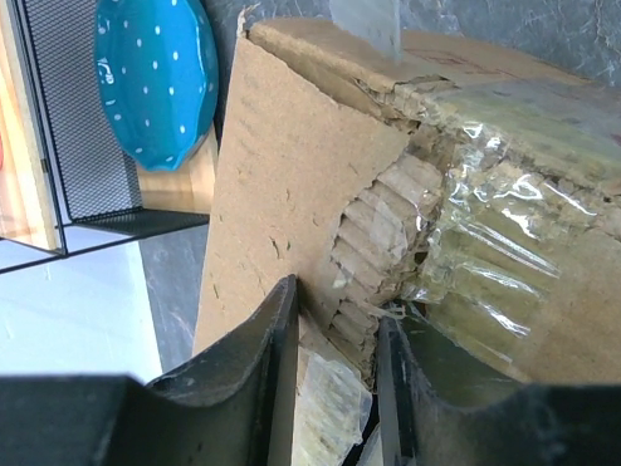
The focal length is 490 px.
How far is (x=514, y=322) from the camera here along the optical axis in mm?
106

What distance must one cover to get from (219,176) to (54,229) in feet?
0.866

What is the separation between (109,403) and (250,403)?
0.117ft

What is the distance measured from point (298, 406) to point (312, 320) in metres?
0.030

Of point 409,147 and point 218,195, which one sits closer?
point 409,147

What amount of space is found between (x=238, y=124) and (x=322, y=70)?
3.8cm

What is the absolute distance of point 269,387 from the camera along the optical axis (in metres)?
0.085

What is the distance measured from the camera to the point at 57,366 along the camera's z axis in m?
0.622

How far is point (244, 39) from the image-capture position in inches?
5.98

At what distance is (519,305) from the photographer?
0.343 feet

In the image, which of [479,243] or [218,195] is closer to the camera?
[479,243]

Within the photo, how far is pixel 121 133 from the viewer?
540 millimetres

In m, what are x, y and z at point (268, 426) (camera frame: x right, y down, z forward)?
(-0.007, 0.032, 0.082)

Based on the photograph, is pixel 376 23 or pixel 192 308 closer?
pixel 376 23

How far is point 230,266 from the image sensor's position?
0.593ft

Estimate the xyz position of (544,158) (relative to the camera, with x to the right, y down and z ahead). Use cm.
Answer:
(4.7, -1.5, 9.6)

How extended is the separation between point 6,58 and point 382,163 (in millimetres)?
353

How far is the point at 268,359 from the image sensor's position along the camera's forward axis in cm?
8.9

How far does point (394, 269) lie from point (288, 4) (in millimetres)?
327

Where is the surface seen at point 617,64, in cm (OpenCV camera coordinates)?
(15.7, -8.6, 23.7)

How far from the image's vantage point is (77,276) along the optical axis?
2.063 feet

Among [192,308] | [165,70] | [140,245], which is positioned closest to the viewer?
[165,70]

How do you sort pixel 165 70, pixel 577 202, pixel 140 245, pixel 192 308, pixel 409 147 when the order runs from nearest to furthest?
pixel 577 202 → pixel 409 147 → pixel 165 70 → pixel 192 308 → pixel 140 245
